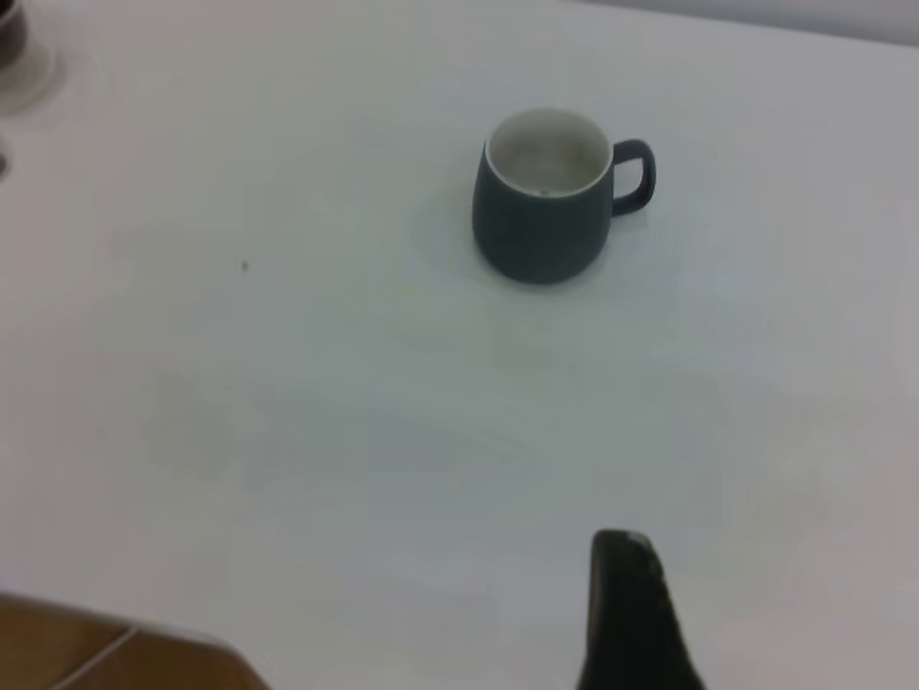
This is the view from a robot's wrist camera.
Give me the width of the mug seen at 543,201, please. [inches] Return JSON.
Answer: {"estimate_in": 3.6}
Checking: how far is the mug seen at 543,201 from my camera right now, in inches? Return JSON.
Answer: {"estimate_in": 20.3}
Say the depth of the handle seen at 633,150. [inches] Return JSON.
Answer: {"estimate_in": 23.6}
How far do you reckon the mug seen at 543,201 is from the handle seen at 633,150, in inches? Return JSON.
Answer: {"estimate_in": 4.7}
